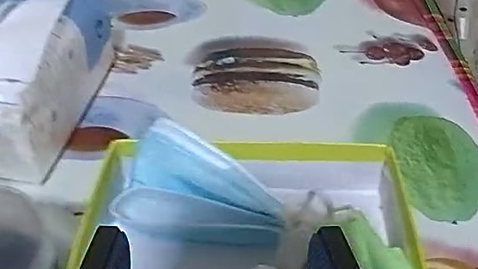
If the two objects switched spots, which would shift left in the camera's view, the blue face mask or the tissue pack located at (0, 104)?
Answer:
the blue face mask
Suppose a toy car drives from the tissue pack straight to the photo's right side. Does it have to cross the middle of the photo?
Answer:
yes
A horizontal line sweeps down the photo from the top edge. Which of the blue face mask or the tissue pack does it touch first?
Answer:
the tissue pack
